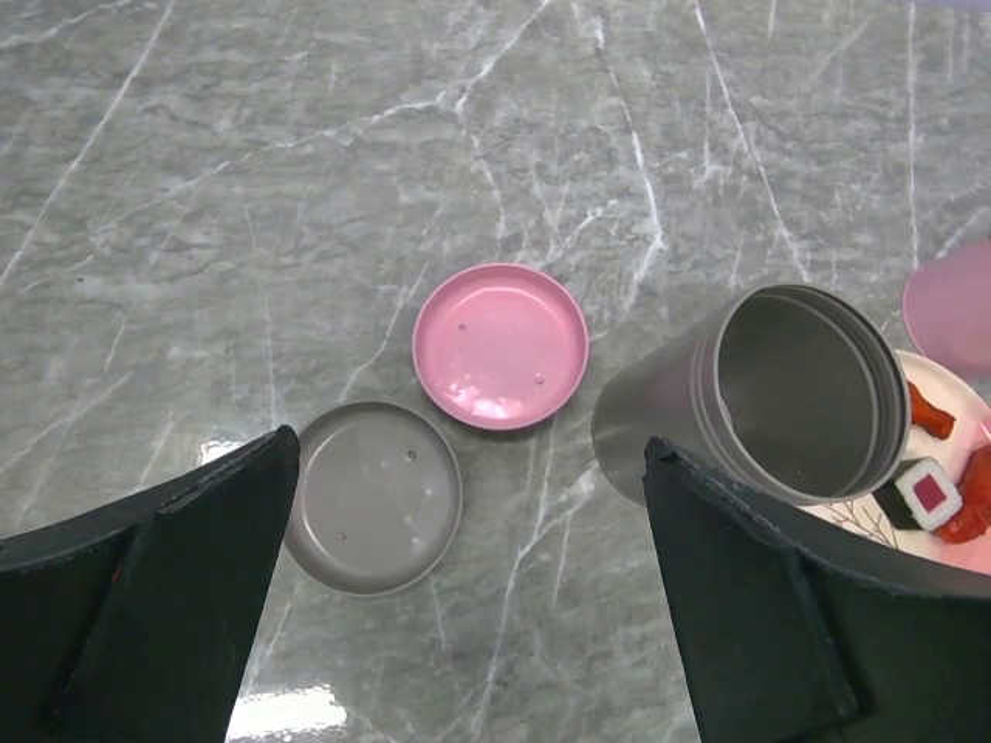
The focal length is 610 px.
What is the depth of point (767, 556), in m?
0.082
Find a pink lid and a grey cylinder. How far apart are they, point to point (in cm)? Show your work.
Pink lid: at (500, 333), depth ≈ 41.1 cm
Grey cylinder: at (785, 390), depth ≈ 36.1 cm
Offset across the image ≈ 17.4 cm
Depth offset = 41.1 − 36.1 = 5.0 cm
Straight-line distance = √(offset across the image² + depth offset²) = √(17.4² + 5.0²) = 18.1 cm
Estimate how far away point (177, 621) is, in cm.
9.4
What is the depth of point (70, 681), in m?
0.071
